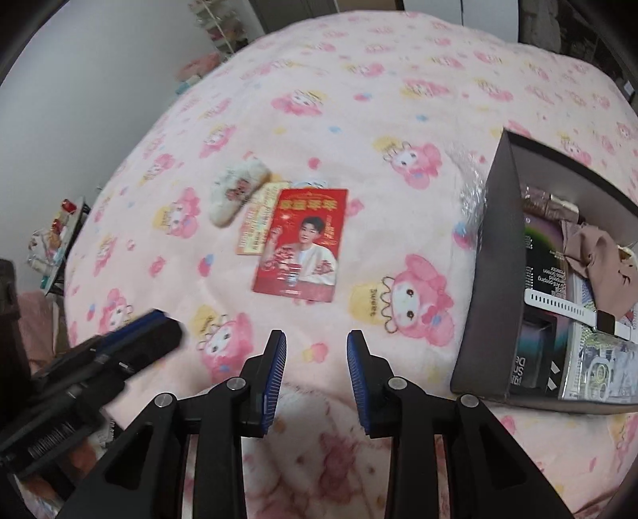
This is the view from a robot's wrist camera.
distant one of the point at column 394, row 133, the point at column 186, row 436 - the point at column 394, row 133
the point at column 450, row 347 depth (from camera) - 19.6 cm
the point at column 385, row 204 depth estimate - 26.6 cm
